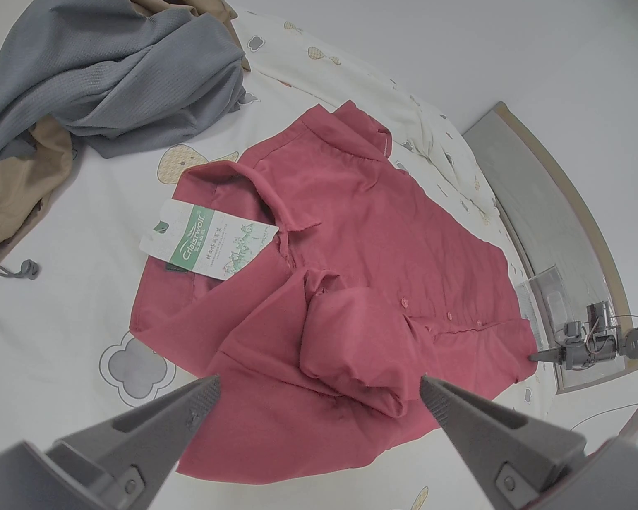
**How far off is point [180, 197] from whoever took this picture, in m? Reply in plain English.**
Depth: 0.151 meters.

**Which is closer to the camera if you compare point [496, 299] and point [226, 363]? Reply in plain English.**
Point [226, 363] is the nearer one.

**does point [142, 181] exceed 0.36 meters in distance from the camera
(Y/N)**
N

**So how far is point [186, 213] from point [180, 197], in m? Reply in plain English.**
Best guess: 0.021 meters.

**Say how far point [279, 396] is from point [226, 363]. (in m) Reply in plain English.**
That's roughly 0.035 meters.

**Is point [279, 396] further back in the scene than point [253, 158]? (Y/N)**
N

